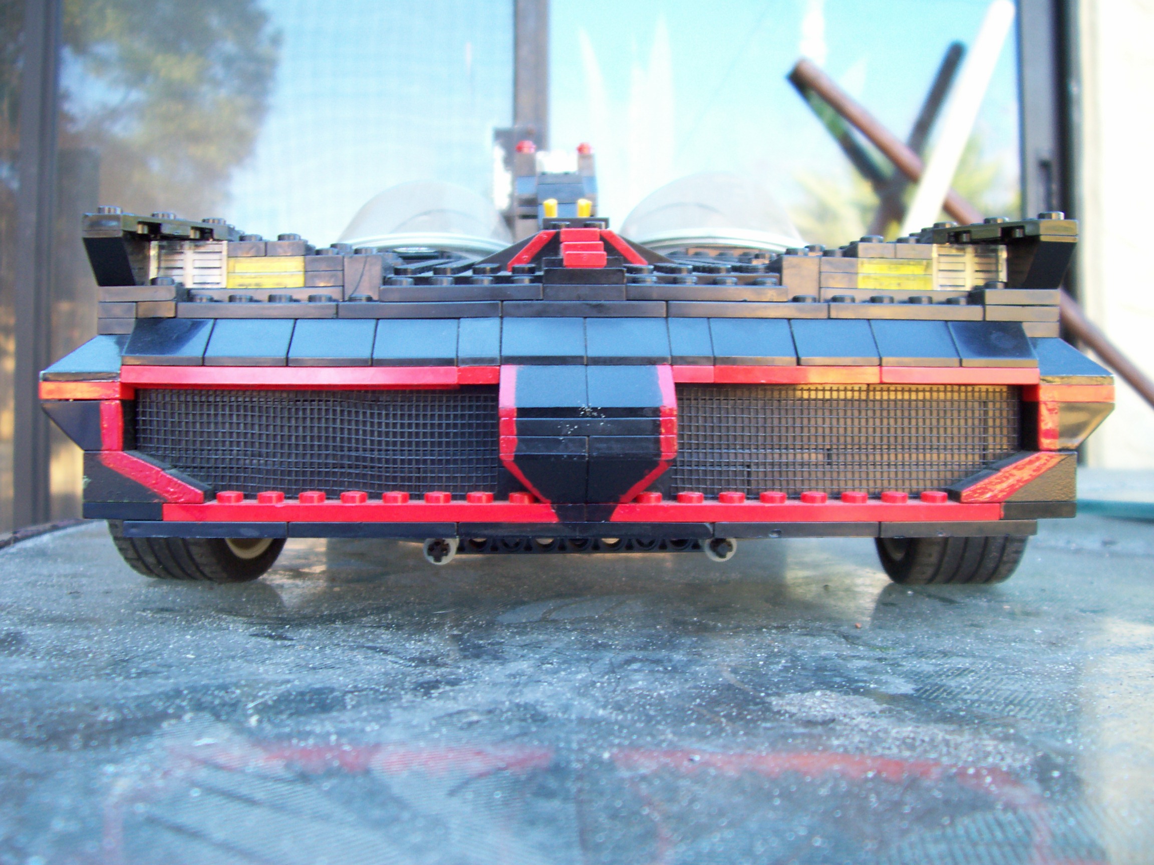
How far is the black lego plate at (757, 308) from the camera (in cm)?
22.9
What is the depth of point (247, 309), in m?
0.225
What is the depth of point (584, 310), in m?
0.227
